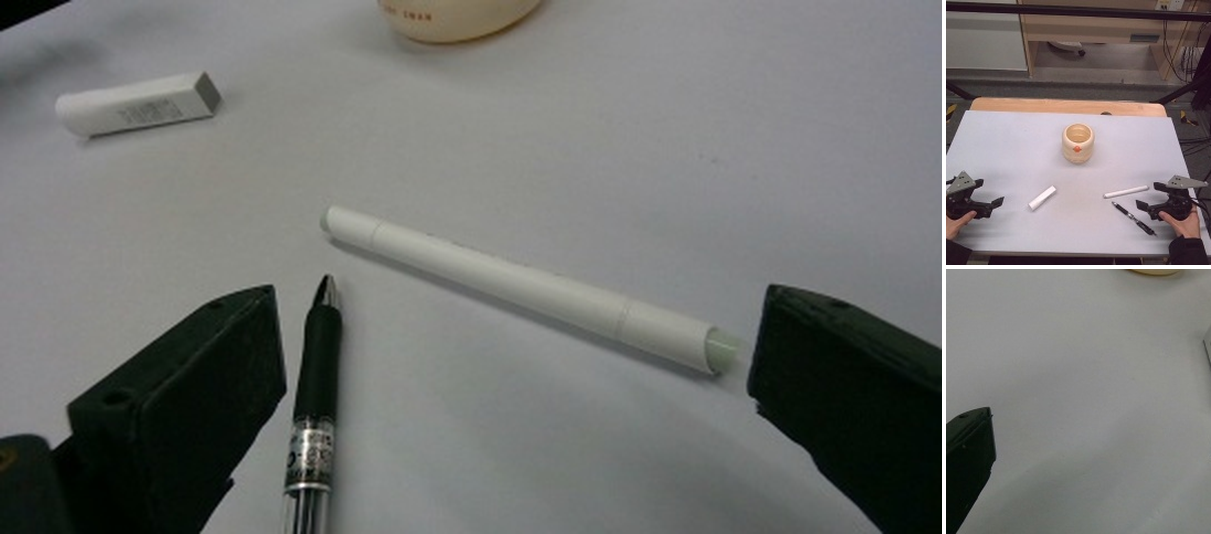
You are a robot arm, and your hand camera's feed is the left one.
the short white block-shaped stick at (138,103) span ... 9.1 cm
far object the black pen at (313,392) vs the short white block-shaped stick at (138,103) ... the short white block-shaped stick
width of the short white block-shaped stick at (138,103) ... 2.5 cm
camera depth of the long white marker at (523,287) ... 14.8 cm
the short white block-shaped stick at (138,103) ↔ the long white marker at (523,287) distance ... 25.4 cm
